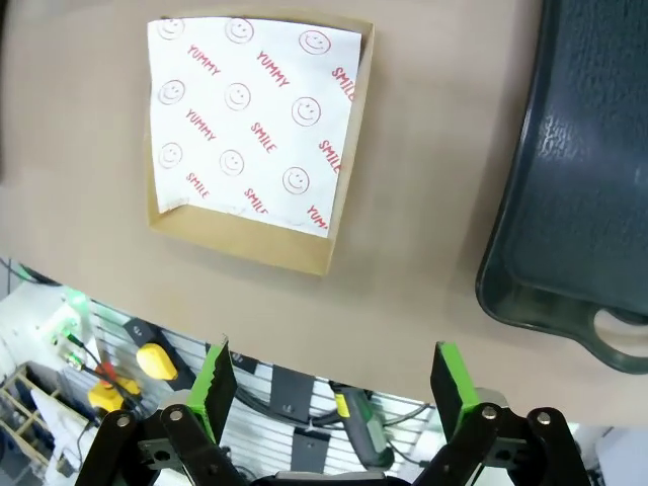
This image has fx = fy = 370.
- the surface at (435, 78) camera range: 0.186 m
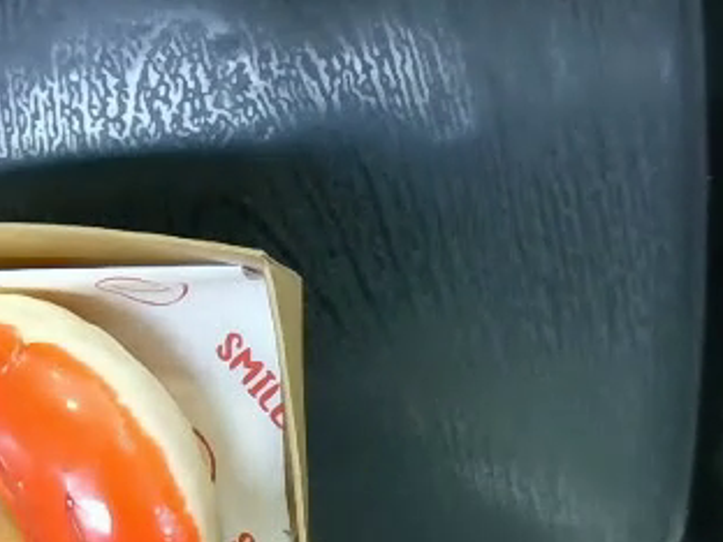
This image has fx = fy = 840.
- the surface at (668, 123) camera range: 0.220 m
